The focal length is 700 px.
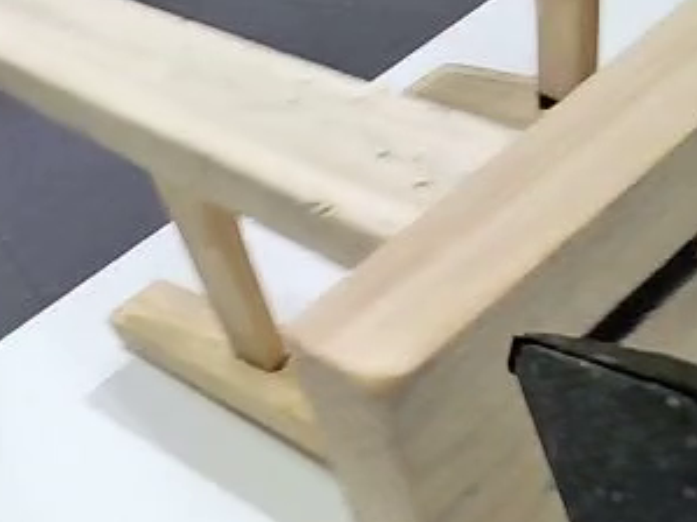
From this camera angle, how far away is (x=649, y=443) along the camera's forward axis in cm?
7.4

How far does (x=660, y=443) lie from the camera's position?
0.239 feet

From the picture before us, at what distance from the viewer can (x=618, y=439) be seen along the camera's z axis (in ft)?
0.26

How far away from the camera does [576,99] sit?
144 mm

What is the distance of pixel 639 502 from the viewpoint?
2.98 inches
